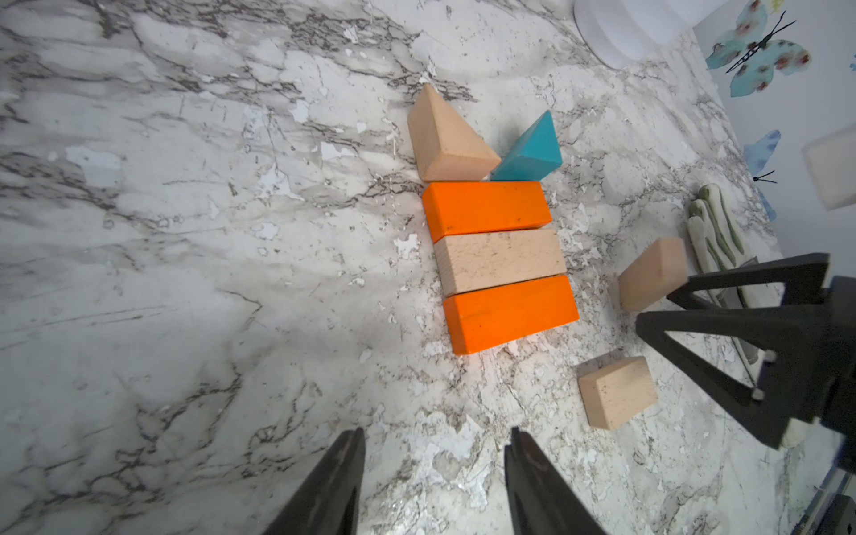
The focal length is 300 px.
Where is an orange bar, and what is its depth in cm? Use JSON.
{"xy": [491, 316], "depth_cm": 16.1}
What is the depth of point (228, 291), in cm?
12.1
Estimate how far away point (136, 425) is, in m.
0.100
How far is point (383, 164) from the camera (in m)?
0.170
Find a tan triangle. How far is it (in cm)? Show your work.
Position in the image: (453, 153)
Edges: (409, 113), (472, 180)
Size in pixels = √((472 − 409)² + (180 − 113)²) = 92 px
Physical size ≈ 5.2 cm
Distance from the camera = focal length × physical size ÷ size in pixels = 300 × 5.2 ÷ 92 = 17.0 cm
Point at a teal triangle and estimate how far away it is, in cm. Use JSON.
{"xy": [533, 158], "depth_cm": 18.7}
